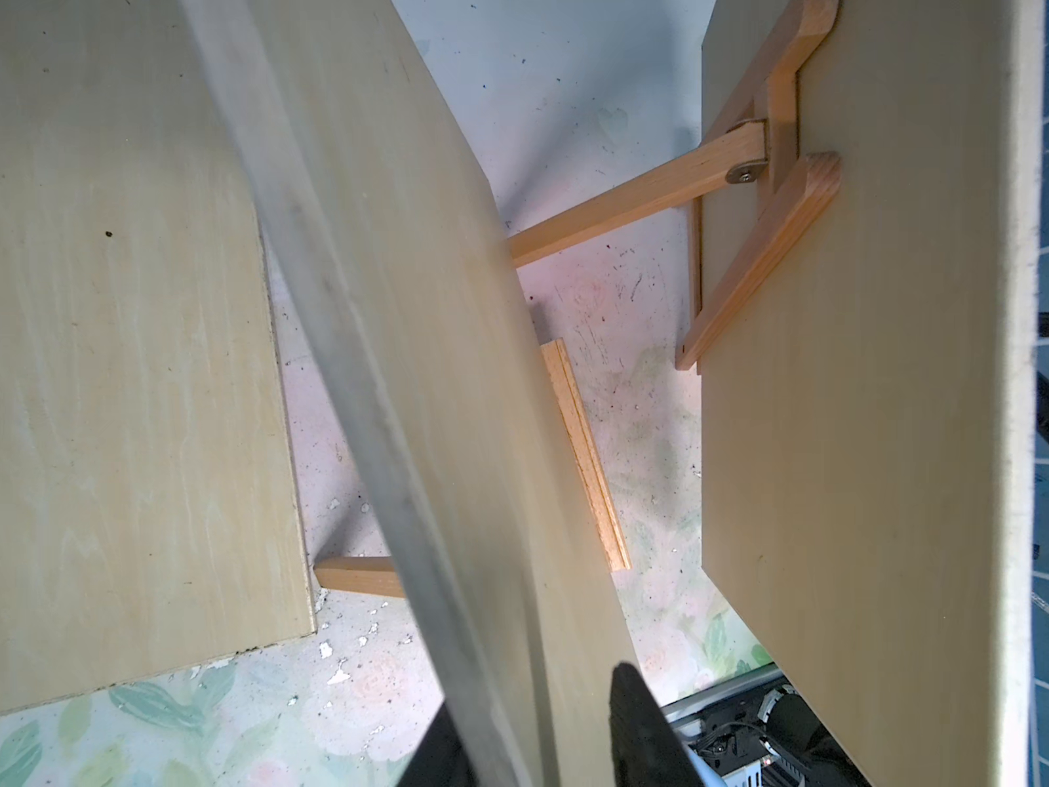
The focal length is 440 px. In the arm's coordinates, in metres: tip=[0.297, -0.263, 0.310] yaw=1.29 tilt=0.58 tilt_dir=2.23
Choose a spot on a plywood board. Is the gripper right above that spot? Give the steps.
Plywood board: pixel (118, 545)
Where the gripper would land: (420, 483)
Offset right in the image ≈ -0.199 m
Offset up in the image ≈ -0.028 m
Image right, in the arm's axes = (cos(yaw), sin(yaw)) = (cos(1.29), sin(1.29)) = (0.277, 0.961)
Image up, in the arm's axes = (-sin(yaw), cos(yaw)) = (-0.961, 0.277)
Move = offset right × image right + offset up × image up = -0.199 × (0.277, 0.961) + (-0.028) × (-0.961, 0.277) = (-0.028, -0.199) m
New position = tip + move = (0.297, -0.263) + (-0.028, -0.199) = (0.269, -0.462) m
Distance to move = √((-0.028)² + (-0.199)²) = 0.201 m
Lined up (within 0.02 m)? 0.201 ≥ 0.02, so no
